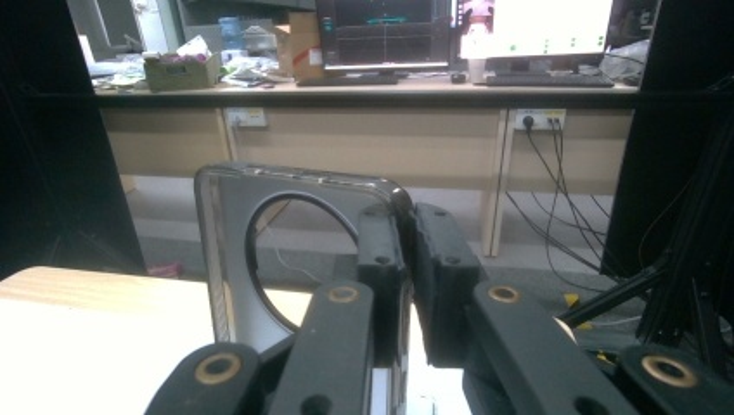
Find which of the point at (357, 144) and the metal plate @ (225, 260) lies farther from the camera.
the point at (357, 144)
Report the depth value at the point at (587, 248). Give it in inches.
approximately 68.0 inches
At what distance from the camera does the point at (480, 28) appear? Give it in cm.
approximately 161.6 centimeters
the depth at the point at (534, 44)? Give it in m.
approximately 1.615 meters
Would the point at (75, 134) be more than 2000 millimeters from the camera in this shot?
no
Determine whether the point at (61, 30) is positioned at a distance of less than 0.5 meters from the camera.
no
